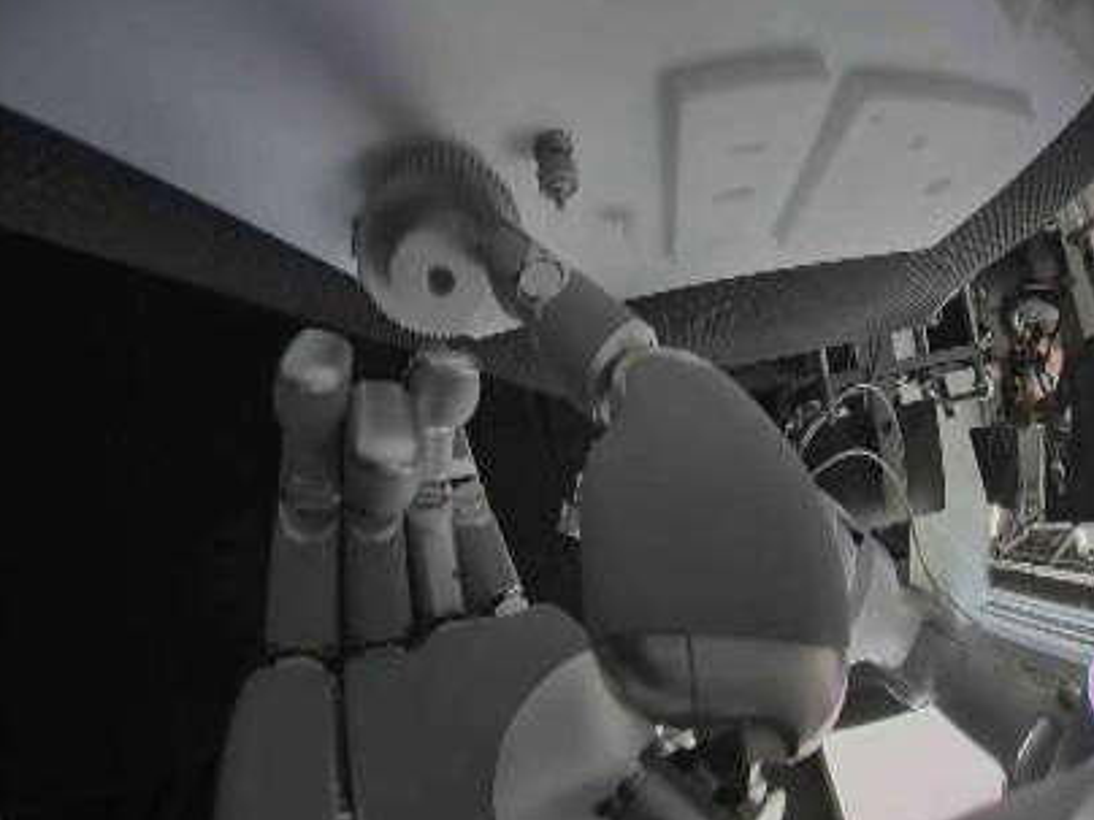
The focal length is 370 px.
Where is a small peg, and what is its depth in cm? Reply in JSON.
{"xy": [553, 163], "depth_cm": 10.6}
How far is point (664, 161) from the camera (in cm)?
12.1
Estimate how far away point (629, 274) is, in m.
0.217
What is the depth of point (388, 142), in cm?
10.0
